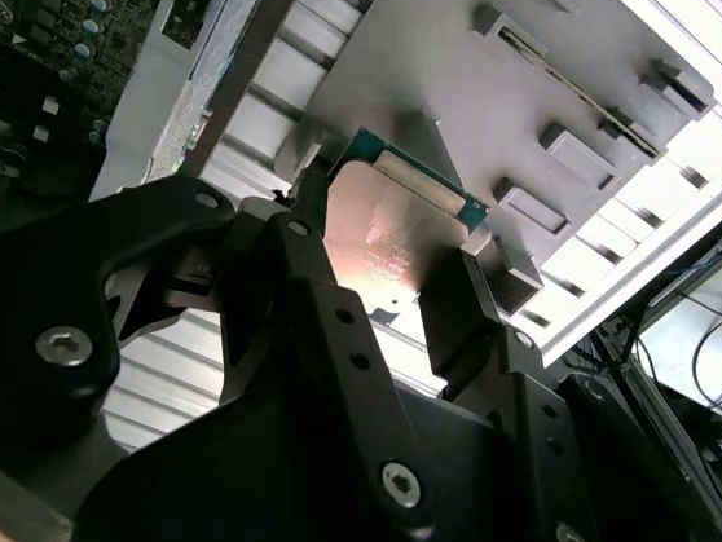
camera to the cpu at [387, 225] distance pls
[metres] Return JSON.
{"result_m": 0.144}
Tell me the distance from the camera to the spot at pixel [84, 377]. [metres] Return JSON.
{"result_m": 0.061}
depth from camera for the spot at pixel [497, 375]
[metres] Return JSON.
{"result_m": 0.107}
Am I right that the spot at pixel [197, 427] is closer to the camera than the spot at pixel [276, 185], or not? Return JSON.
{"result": true}
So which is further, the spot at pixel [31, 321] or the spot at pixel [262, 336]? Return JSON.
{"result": "spot at pixel [262, 336]"}
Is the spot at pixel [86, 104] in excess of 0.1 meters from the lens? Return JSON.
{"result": true}
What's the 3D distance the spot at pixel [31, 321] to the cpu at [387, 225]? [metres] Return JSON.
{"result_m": 0.096}
